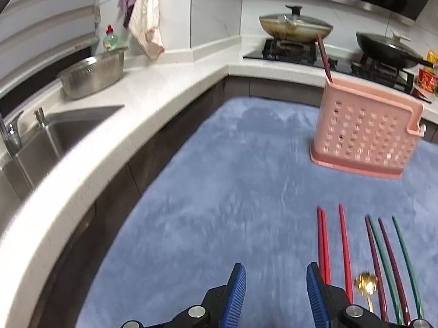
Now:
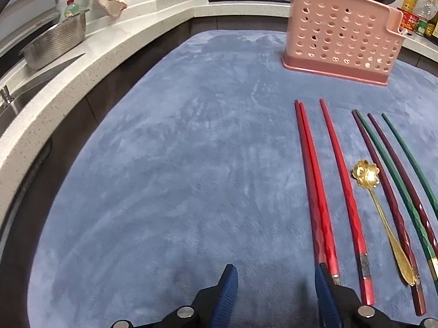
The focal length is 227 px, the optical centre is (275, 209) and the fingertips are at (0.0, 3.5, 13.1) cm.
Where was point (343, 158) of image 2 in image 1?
[350, 268]
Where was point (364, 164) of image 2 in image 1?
[366, 275]
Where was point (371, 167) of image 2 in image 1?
[371, 278]
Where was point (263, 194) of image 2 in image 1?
[286, 299]
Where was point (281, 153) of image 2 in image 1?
[302, 262]
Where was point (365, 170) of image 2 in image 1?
[366, 282]
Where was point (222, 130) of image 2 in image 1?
[256, 235]
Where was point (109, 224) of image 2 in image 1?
[162, 305]
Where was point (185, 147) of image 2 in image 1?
[225, 247]
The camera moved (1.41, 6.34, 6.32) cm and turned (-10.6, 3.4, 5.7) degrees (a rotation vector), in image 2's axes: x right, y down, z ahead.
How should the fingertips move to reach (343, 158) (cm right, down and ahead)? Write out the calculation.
In image 1: (350, 268)
Lens distortion: too large to triangulate
Depth ≈ 21.0 cm
Right of the camera ≈ 6.7 cm
Down from the camera ≈ -5.0 cm
From the fingertips = (right, down, depth) − fingertips = (6.7, -5.0, 21.0) − (0.0, 3.5, 13.1) = (6.7, -8.5, 7.9) cm
Between the fingers? no
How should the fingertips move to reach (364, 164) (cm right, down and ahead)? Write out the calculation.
In image 1: (366, 275)
Lens distortion: too large to triangulate
Depth ≈ 19.6 cm
Right of the camera ≈ 8.3 cm
Down from the camera ≈ -4.3 cm
From the fingertips = (right, down, depth) − fingertips = (8.3, -4.3, 19.6) − (0.0, 3.5, 13.1) = (8.3, -7.8, 6.5) cm
Between the fingers? no
